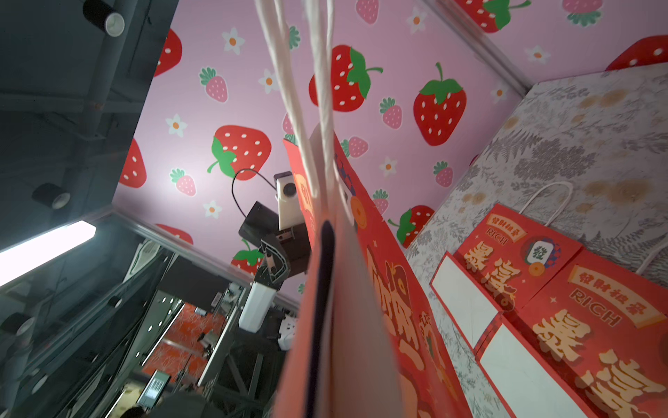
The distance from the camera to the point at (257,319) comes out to 53.6 cm.
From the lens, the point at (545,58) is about 59.2 cm away.
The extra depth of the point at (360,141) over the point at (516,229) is 25.1 cm.
